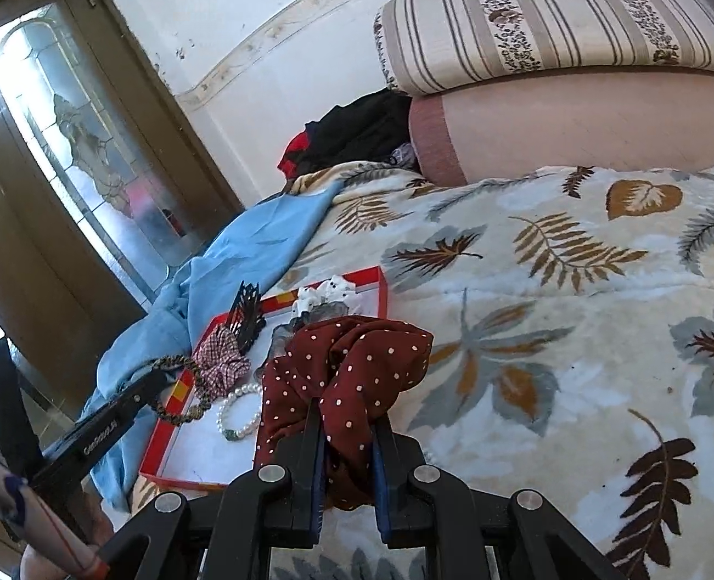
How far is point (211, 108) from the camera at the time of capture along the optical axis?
1134 mm

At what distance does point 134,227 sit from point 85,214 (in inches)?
7.64

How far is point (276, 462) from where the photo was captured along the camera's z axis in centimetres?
8.0

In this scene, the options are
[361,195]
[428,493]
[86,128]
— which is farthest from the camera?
[86,128]

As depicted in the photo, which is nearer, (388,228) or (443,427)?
(443,427)

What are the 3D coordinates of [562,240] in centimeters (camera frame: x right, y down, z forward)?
(24.2, -6.3, 34.2)

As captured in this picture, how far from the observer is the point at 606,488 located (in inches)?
5.45

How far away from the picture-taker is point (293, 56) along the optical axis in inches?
34.13

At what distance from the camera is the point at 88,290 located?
2.706 ft

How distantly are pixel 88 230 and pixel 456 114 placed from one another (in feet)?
3.60

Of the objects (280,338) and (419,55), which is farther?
(419,55)

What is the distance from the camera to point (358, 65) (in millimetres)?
813

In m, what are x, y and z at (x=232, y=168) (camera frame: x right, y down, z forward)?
(-0.503, -0.513, 1.269)

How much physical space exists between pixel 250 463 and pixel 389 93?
2.721 ft

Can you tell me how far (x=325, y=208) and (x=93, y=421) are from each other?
1.946 ft

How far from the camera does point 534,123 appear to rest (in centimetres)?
48.7

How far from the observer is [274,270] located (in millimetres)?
566

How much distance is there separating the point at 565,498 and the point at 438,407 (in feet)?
0.41

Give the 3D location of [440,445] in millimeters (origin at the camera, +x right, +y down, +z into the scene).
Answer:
(62, 112, 221)

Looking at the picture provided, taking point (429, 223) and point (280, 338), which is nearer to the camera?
point (280, 338)

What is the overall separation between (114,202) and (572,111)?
1.28m

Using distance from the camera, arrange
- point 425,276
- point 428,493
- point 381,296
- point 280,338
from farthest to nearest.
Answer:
1. point 425,276
2. point 381,296
3. point 280,338
4. point 428,493

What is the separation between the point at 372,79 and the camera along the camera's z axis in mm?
829
